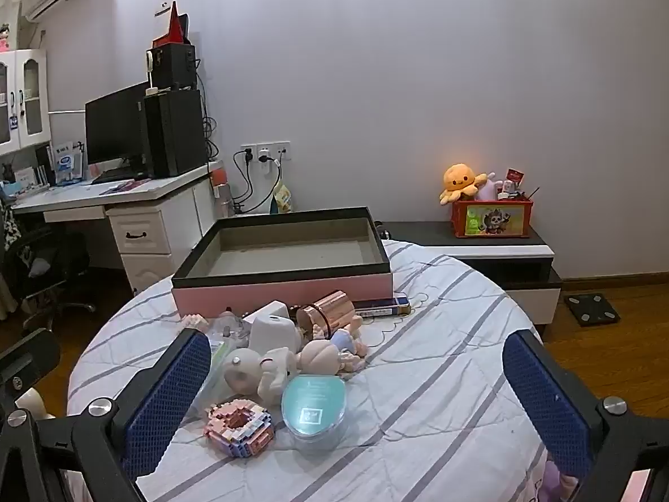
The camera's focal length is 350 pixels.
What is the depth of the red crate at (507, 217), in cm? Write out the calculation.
Real span ≈ 14.7 cm
Edges: (492, 201), (492, 237)
Apparent span = 237 − 201 = 36 px
Depth = focal length × real span ÷ apparent span = 350 × 14.7 ÷ 36 = 142.9 cm
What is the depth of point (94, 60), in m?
1.482
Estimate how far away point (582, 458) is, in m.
0.054
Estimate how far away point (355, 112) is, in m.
1.474
